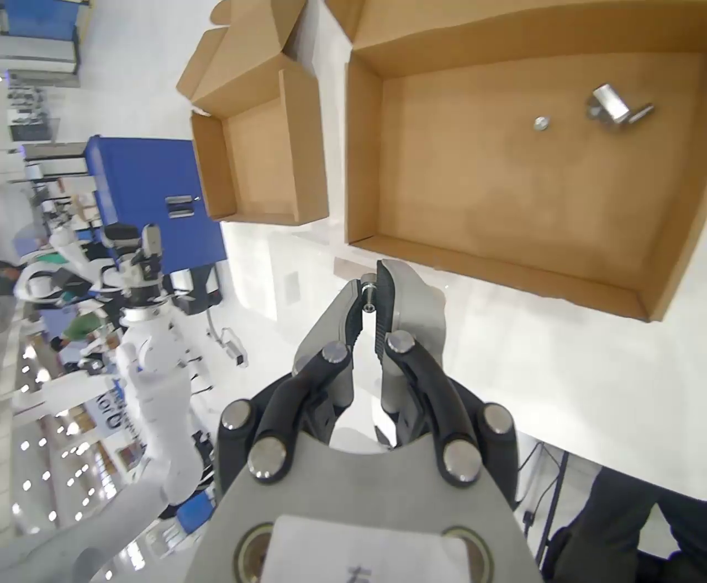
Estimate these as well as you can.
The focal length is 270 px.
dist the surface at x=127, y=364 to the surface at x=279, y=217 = 39 cm
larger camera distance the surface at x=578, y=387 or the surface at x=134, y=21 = The surface at x=134, y=21
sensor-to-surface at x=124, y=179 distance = 111 cm
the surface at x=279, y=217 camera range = 49 cm
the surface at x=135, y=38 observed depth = 230 cm
